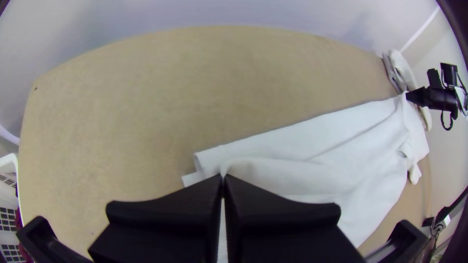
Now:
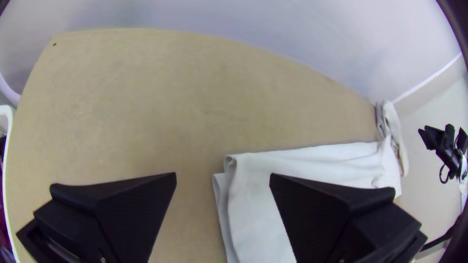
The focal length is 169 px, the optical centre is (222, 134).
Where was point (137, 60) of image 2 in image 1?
[104, 79]
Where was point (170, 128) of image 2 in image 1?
[140, 135]
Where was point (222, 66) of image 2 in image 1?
[188, 56]
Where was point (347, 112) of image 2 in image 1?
[353, 69]
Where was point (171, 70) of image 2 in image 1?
[135, 77]
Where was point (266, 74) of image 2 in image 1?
[242, 50]
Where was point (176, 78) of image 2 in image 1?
[140, 83]
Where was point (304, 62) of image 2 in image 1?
[293, 27]
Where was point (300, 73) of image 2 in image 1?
[284, 39]
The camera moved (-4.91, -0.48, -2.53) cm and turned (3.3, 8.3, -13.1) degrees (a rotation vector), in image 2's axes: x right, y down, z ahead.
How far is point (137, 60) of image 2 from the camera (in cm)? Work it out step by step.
In image 1: (104, 79)
Lens distortion: too large to triangulate
Depth ~ 17.8 cm
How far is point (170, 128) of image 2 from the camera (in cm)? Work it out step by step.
In image 1: (140, 135)
Lens distortion: too large to triangulate
Depth ~ 16.7 cm
